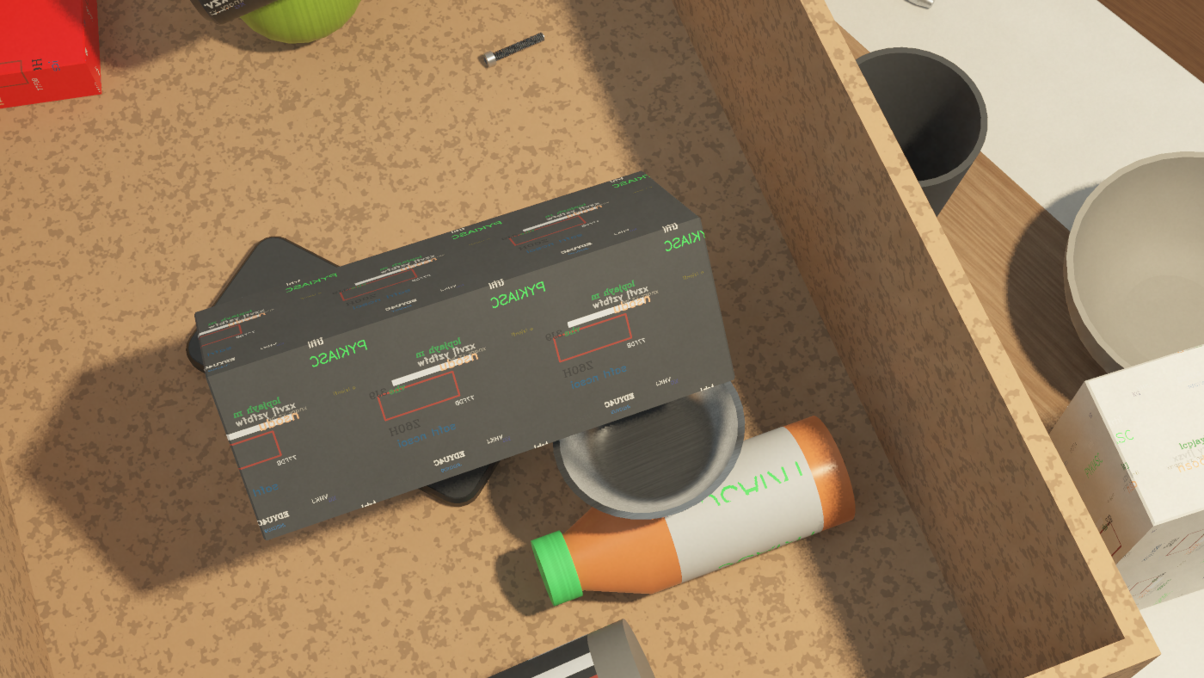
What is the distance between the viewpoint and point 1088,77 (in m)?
0.859

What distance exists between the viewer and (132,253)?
818mm

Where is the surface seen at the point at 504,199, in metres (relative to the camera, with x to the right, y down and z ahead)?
(-0.048, -0.069, 0.829)

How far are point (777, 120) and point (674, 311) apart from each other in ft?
0.472

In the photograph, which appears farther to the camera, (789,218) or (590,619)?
(789,218)

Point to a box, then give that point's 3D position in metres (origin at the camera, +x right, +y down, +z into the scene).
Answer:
(463, 349), at (-0.053, 0.004, 0.642)

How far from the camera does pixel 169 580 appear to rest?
2.467ft

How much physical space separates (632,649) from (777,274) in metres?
0.237

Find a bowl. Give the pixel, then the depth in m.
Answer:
(656, 455), 0.722 m

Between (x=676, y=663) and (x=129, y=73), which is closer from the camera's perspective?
(x=676, y=663)

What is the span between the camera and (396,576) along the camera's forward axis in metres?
0.752

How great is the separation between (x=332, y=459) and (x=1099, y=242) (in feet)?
1.255

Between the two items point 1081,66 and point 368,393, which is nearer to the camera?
point 368,393

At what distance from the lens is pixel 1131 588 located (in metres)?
0.685

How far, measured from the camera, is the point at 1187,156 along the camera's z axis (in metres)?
0.775

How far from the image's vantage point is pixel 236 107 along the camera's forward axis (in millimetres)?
851

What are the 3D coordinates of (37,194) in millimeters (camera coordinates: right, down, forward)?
(-279, -72, 832)

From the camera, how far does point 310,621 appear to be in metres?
0.744

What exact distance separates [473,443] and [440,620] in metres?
0.123
